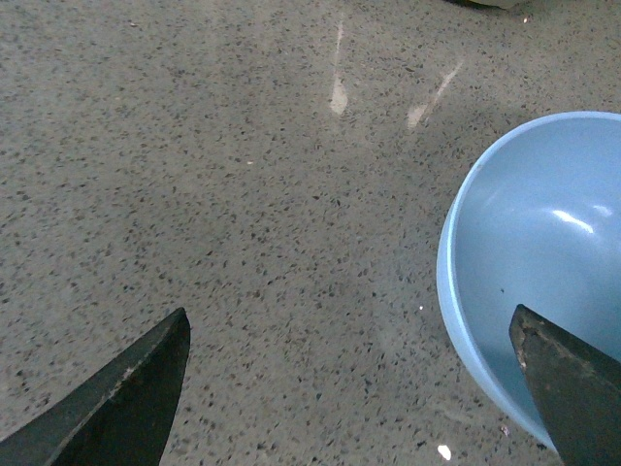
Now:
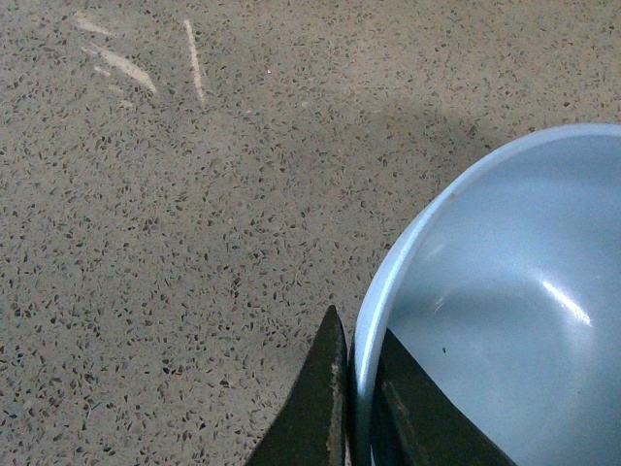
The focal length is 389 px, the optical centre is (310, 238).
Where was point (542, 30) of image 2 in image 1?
out of view
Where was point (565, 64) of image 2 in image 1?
out of view
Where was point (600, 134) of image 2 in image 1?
moved
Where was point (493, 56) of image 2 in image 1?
out of view
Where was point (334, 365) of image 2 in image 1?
on the gripper
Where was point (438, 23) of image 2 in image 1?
out of view
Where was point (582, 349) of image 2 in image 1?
out of view
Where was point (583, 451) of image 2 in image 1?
out of view
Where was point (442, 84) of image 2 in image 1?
out of view
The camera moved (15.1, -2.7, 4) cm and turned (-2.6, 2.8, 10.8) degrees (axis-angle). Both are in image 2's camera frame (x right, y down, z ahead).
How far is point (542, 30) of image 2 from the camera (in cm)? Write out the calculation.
In image 1: out of view, so can't triangulate
Depth by eye ≈ 20.6 cm
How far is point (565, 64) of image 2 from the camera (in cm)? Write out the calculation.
In image 1: out of view, so can't triangulate
Depth by eye ≈ 20.0 cm
